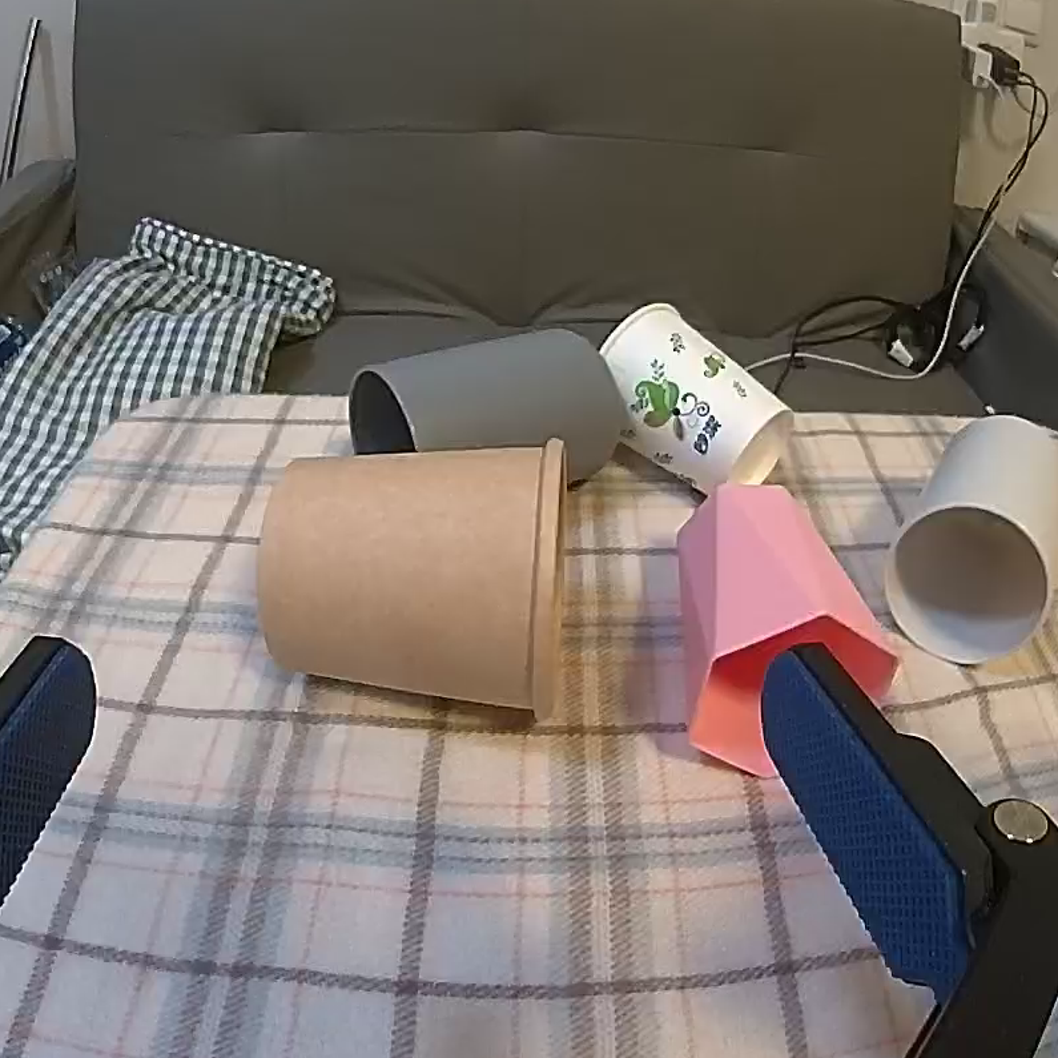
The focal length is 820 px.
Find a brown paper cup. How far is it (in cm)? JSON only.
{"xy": [410, 575], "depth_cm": 22.4}
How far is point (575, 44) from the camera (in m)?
0.863
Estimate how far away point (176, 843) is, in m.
0.210
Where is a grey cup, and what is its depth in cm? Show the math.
Pixel: (487, 402)
Opposite edges: (355, 376), (628, 414)
Span in pixels = sqrt((628 - 355)^2 + (414 - 376)^2) = 276 px
Real span: about 11.6 cm
Depth = focal length * real span / span in pixels = 820 * 11.6 / 276 = 34.5 cm
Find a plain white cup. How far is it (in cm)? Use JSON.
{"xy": [980, 542], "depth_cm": 27.0}
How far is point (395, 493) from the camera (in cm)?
23.7
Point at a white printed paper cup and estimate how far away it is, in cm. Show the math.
Pixel: (687, 409)
Opposite edges: (650, 461), (736, 362)
Span in pixels = sqrt((736 - 650)^2 + (461 - 362)^2) = 131 px
Real span: about 5.8 cm
Depth = focal length * real span / span in pixels = 820 * 5.8 / 131 = 36.3 cm
